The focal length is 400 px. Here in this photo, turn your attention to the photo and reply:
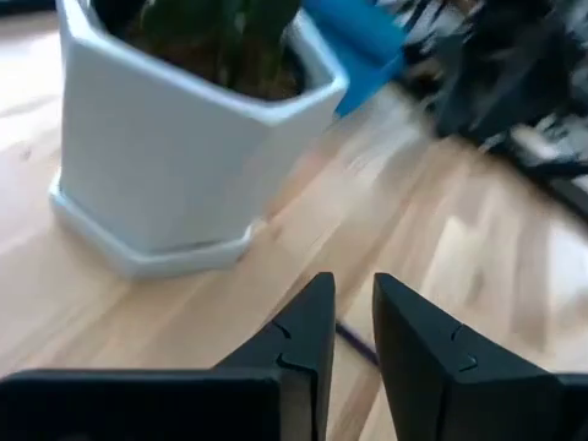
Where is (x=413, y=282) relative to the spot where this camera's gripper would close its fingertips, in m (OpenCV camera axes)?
(0.085, 0.033, 0.227)

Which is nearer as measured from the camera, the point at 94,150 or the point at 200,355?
the point at 94,150

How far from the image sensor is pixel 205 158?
0.177 metres

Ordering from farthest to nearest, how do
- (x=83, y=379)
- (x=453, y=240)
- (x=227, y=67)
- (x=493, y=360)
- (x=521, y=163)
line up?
1. (x=521, y=163)
2. (x=453, y=240)
3. (x=227, y=67)
4. (x=493, y=360)
5. (x=83, y=379)

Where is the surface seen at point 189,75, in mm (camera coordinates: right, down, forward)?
(-47, -65, 183)

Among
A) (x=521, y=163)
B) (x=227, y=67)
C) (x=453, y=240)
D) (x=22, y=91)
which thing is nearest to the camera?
(x=227, y=67)

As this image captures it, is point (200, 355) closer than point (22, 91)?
Yes

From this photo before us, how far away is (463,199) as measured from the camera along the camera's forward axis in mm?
457

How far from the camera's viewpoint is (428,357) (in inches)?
2.59

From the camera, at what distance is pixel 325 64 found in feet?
0.707

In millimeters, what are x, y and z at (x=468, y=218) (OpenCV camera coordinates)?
(197, -2, 433)

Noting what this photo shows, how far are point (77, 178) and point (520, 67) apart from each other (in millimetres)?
294

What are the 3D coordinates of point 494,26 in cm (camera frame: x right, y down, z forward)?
(15.1, -14.7, 28.8)

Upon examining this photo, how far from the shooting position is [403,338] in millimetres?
78

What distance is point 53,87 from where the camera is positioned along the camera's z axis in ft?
1.052

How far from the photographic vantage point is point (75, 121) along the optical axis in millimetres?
178

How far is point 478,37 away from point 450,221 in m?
0.189

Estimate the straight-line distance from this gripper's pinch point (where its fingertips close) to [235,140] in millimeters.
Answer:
91

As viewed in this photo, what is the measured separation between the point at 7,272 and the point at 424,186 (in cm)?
37.7

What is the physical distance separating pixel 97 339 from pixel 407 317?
0.194 m

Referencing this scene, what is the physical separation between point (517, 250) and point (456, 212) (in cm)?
8.4

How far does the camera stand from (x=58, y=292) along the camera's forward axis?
22.5cm

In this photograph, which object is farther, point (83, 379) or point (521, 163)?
point (521, 163)

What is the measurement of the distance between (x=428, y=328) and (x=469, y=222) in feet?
1.307

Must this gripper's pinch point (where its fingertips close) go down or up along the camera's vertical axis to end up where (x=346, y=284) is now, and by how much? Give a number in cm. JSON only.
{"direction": "down", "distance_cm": 3.0}

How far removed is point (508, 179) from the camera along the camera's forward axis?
1.769 feet

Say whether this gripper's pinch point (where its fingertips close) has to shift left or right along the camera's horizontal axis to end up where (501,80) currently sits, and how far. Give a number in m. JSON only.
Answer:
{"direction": "right", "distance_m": 0.140}
